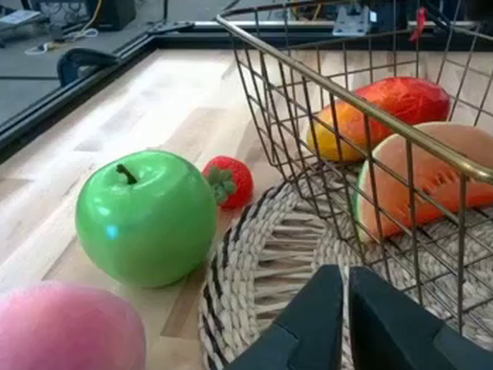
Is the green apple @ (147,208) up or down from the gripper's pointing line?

Down.

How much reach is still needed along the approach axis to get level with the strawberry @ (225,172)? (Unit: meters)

About 0.205 m.

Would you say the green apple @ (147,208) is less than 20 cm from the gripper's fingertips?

Yep.

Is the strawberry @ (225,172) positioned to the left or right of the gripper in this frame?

Left.

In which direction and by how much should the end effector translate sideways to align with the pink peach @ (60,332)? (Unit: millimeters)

Left by 100 mm.

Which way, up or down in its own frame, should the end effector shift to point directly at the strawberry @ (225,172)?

Down.

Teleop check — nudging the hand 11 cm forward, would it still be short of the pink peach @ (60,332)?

Nope.

